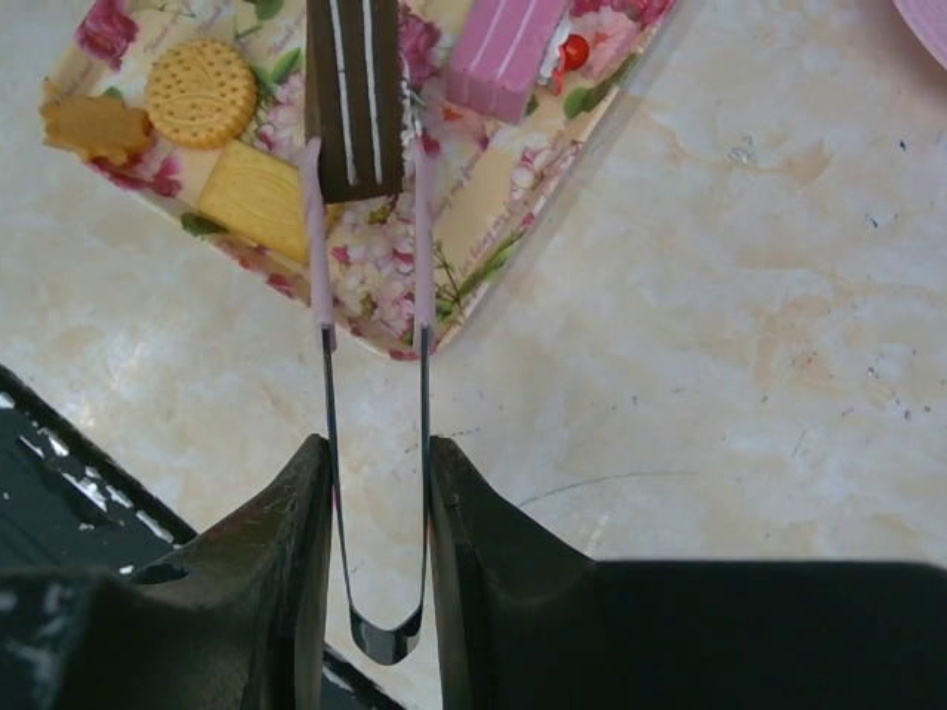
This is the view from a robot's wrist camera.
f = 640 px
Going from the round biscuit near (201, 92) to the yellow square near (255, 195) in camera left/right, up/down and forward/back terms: 0.9 inches right, 1.8 inches down and 0.1 inches back.
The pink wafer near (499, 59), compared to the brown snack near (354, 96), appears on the right side in the image.
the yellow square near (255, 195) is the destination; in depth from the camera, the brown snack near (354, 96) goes farther
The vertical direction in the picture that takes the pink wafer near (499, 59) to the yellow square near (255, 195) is down.
